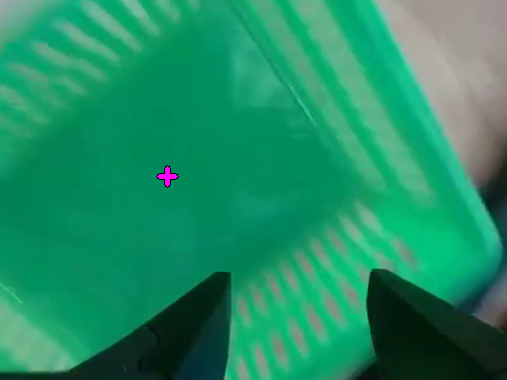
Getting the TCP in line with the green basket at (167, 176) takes 1.8 in to the left and 0.6 in up.
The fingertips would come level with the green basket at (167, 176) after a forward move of 2.0 in.
